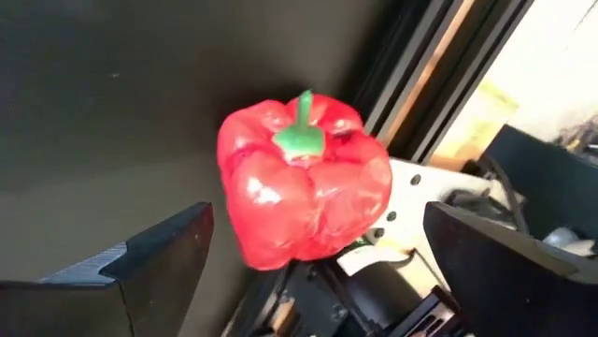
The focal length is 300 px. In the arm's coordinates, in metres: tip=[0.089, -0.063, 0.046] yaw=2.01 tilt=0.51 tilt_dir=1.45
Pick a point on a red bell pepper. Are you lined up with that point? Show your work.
Red bell pepper: pixel (303, 190)
Where the gripper would land: (271, 145)
Error right in the picture ≈ -0.008 m (measured in the arm's xy plane; from this camera angle, the point appears right of the landing spot)
Error up in the picture ≈ 0.014 m (measured in the arm's xy plane; from this camera angle, the point appears below the landing spot)
Picture right, in the arm's axes = (cos(yaw), sin(yaw)) = (cos(2.01), sin(2.01)) = (-0.425, 0.905)
Picture up, in the arm's axes = (-sin(yaw), cos(yaw)) = (-0.905, -0.425)
Move = error right · picture right + error up · picture up = -0.008 · (-0.425, 0.905) + 0.014 · (-0.905, -0.425) = (-0.009, -0.013) m
Goal = tip + move = (0.089, -0.063) + (-0.009, -0.013) = (0.080, -0.076) m
Distance to move = √((-0.009)² + (-0.013)²) = 0.016 m
Lined up (within 0.02 m)? 0.016 < 0.02, so yes
